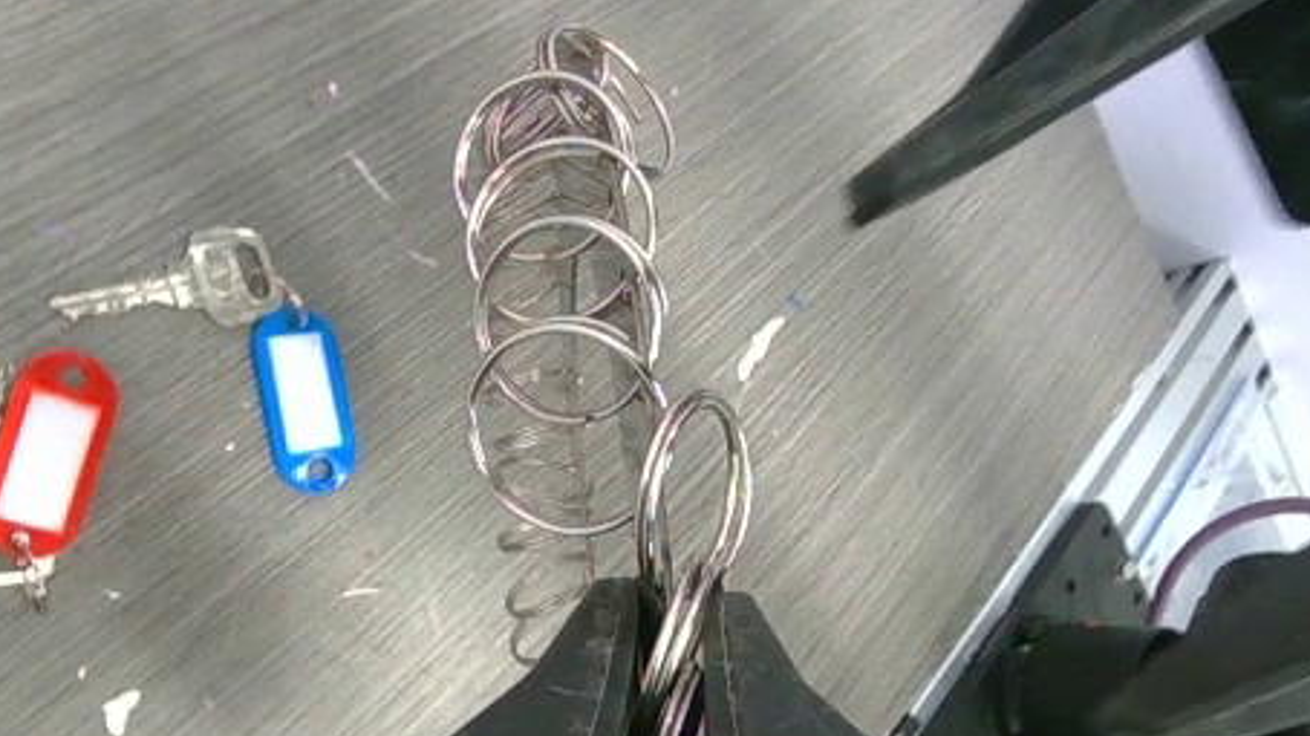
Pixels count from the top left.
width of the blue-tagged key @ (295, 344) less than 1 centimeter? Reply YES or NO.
NO

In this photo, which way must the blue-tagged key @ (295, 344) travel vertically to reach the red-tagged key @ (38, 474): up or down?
down

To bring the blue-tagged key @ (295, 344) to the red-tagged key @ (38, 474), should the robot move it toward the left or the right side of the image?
left

